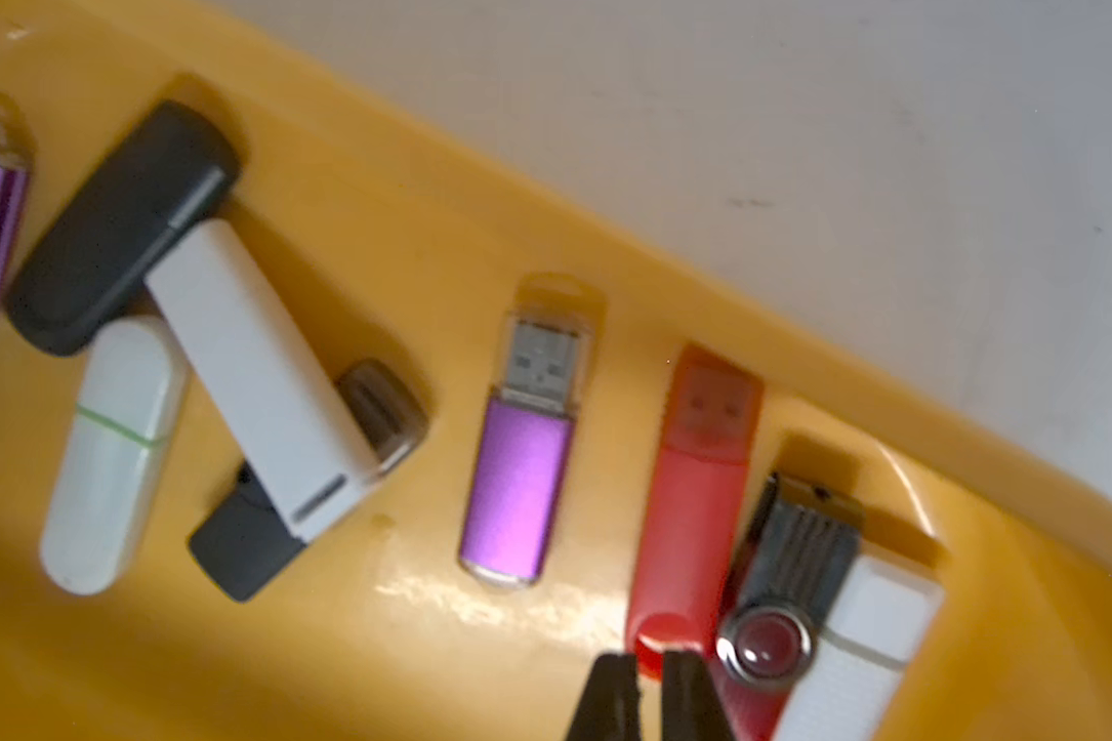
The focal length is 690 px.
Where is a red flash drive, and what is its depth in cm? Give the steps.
Position in the image: (693, 497)
Endpoints: (647, 503), (738, 521)
Apparent span = √((738 − 647)² + (521 − 503)²) = 93 px
True span ≈ 1.7 cm
Distance from the camera = focal length × true span ÷ apparent span = 690 × 1.7 ÷ 93 = 12.6 cm
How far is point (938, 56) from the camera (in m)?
0.120
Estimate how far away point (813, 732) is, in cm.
13.4
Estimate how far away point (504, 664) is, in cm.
14.9
